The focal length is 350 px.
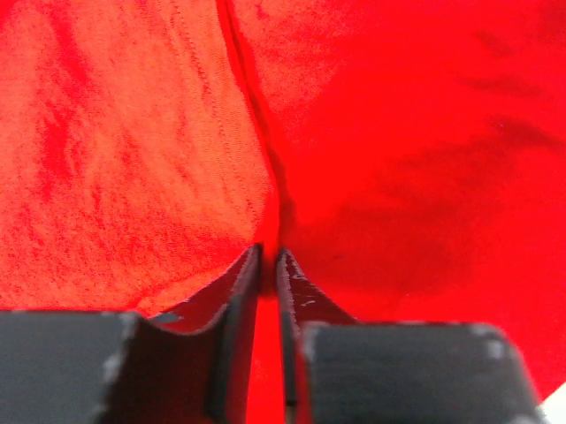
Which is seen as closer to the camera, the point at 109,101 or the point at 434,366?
the point at 434,366

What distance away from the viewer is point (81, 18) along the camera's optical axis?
0.130m

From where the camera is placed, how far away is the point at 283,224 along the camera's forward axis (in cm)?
14.5

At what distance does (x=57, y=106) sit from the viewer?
14.0cm

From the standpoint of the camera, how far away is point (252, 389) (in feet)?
0.561

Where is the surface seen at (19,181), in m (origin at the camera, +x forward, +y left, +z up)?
(0.153, 0.117, 0.015)

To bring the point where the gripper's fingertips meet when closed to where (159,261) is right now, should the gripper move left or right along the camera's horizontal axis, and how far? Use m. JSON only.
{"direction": "left", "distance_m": 0.049}

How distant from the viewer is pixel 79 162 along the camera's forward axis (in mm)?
147

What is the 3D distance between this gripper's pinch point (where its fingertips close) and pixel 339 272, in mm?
32

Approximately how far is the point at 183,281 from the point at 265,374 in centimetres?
6.1

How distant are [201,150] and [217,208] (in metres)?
0.025

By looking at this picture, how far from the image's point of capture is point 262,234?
0.145 m

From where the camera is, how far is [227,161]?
0.456ft

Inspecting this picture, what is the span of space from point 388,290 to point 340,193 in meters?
0.049

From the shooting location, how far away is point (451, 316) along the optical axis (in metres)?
0.152

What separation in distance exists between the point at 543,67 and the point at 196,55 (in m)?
0.122

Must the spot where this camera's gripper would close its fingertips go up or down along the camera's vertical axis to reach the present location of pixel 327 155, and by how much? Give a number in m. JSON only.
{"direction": "up", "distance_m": 0.040}

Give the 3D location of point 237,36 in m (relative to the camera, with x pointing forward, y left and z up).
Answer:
(0.124, 0.016, 0.064)

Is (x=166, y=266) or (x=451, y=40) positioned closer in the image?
(x=451, y=40)

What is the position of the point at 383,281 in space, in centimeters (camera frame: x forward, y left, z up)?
(15.0, -4.4, -2.9)

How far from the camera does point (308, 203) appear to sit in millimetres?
141

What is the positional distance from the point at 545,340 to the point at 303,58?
0.516 feet

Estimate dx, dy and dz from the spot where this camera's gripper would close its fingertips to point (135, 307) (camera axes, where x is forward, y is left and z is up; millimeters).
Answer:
(14, 63, -27)

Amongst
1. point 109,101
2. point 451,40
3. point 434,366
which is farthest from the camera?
point 109,101

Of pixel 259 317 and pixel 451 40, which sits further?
pixel 259 317

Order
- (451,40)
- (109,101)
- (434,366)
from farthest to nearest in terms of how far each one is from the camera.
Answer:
(109,101)
(451,40)
(434,366)

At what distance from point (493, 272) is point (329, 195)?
0.076 metres
